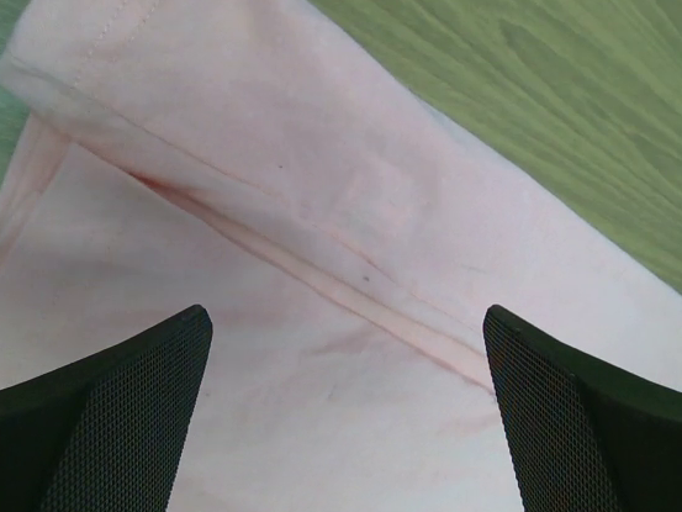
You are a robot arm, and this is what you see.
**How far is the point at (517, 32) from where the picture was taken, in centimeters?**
Looks like 22.2 cm.

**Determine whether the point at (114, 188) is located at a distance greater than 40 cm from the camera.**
No

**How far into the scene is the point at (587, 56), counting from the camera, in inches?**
Somewhere near 9.5 in.

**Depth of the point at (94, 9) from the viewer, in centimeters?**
Estimated at 15.3 cm.

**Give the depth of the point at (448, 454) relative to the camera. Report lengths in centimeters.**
Somewhere near 26.0 cm.

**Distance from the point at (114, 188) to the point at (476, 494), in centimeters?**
I get 25.0 cm.

